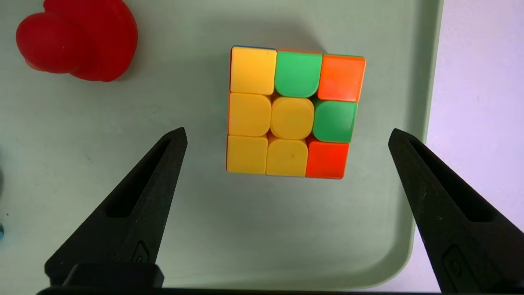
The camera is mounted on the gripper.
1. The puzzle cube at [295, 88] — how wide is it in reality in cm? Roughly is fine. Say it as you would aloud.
Five centimetres.
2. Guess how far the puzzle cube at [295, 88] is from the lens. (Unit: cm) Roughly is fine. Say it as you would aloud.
Eleven centimetres.
